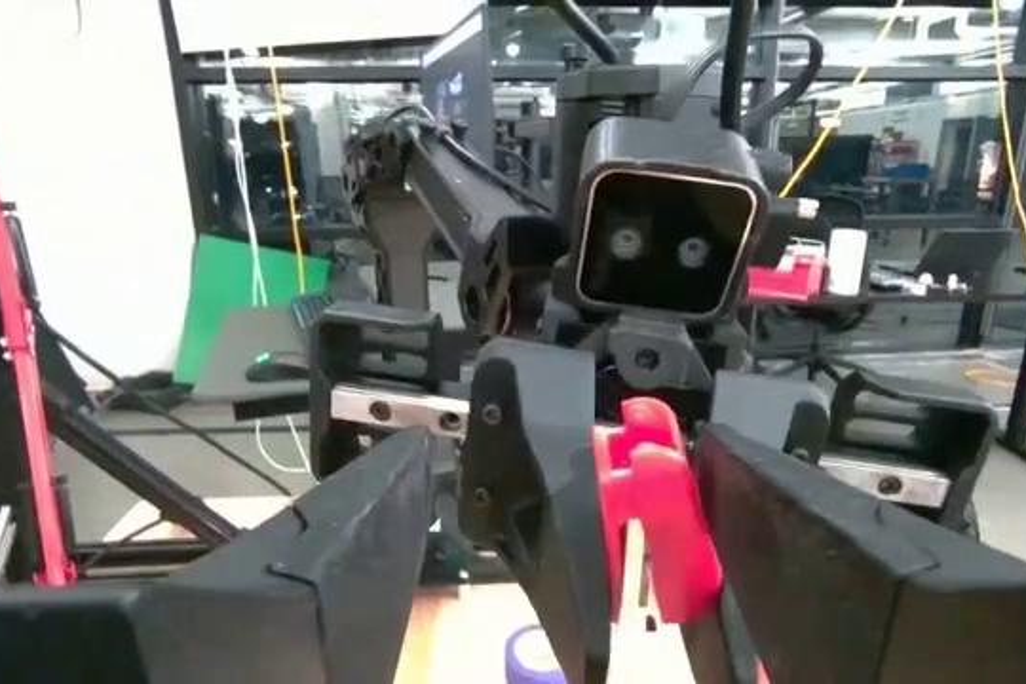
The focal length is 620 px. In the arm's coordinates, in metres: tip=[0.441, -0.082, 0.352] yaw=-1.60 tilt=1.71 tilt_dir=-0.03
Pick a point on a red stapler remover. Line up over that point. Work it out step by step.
Red stapler remover: at (650, 512)
Spot straight below the gripper: (571, 535)
Error right in the image ≈ 0.011 m
Error up in the image ≈ -0.010 m, ignoring height (the point only appears above the landing spot because of the viewpoint)
Image right, in the arm's axes = (cos(yaw), sin(yaw)) = (cos(-1.60), sin(-1.60)) = (-0.029, -1.000)
Image up, in the arm's axes = (-sin(yaw), cos(yaw)) = (1.000, -0.029)
Move = error right × image right + error up × image up = 0.011 × (-0.029, -1.000) + (-0.010) × (1.000, -0.029) = (-0.010, -0.011) m
New position = tip + move = (0.441, -0.082) + (-0.010, -0.011) = (0.431, -0.093) m
Length of the move = √((-0.010)² + (-0.011)²) = 0.015 m
Lined up already (within 0.02 m)? 0.015 < 0.02, so yes
